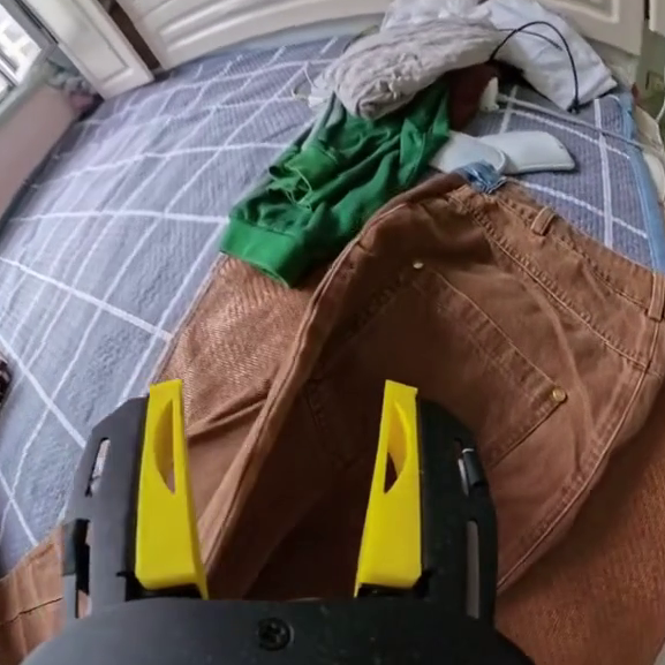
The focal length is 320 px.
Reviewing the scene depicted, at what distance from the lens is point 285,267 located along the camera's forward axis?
1.161ft

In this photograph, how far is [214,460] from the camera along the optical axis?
304 millimetres

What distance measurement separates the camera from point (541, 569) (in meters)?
0.180

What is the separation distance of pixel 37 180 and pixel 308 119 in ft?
5.082

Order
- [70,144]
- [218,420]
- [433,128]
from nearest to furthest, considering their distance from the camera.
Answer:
[218,420]
[433,128]
[70,144]

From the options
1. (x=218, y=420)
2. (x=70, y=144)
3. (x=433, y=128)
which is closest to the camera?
(x=218, y=420)

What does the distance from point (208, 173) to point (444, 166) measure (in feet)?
1.402

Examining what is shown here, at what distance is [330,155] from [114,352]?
0.426m

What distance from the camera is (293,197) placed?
411 mm

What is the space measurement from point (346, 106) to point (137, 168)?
1.846 ft

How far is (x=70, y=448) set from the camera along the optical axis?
360mm

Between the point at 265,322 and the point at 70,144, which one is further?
the point at 70,144

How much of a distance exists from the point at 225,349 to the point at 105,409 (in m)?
0.212

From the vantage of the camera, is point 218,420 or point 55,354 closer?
point 218,420

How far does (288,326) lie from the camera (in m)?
0.358

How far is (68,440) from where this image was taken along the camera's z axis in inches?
14.50

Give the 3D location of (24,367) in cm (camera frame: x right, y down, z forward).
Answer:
(-65.0, 4.4, 49.1)

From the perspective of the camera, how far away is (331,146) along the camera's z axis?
1.443 ft

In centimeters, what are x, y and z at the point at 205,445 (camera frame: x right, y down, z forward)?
(-13.6, 11.9, 31.6)

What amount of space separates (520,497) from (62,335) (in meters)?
0.732

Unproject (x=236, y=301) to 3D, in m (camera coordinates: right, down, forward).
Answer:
(-0.118, -0.041, 0.395)

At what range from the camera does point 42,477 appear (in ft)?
1.133

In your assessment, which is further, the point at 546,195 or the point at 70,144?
the point at 70,144
